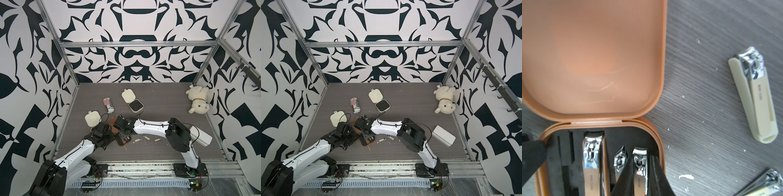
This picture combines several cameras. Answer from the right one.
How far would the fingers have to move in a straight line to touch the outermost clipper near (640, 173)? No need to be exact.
1 cm
